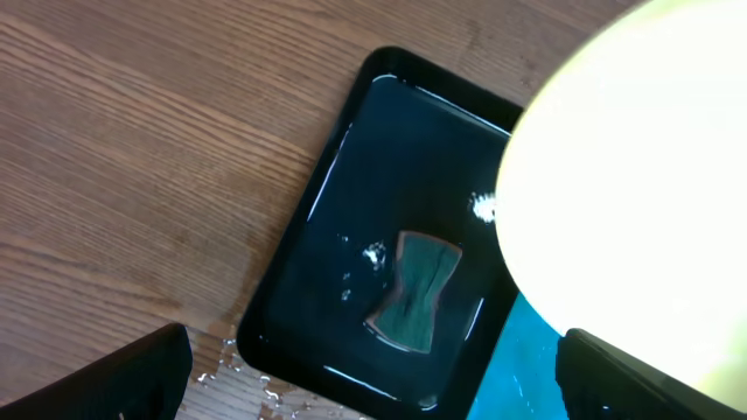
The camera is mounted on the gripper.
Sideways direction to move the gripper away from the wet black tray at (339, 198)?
right
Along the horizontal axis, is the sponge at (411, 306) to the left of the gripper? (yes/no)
no
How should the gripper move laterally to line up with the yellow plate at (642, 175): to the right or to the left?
right
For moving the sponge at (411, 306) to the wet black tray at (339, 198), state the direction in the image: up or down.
up
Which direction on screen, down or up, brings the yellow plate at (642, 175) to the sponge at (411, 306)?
down
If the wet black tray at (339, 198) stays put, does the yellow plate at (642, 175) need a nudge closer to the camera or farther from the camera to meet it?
farther
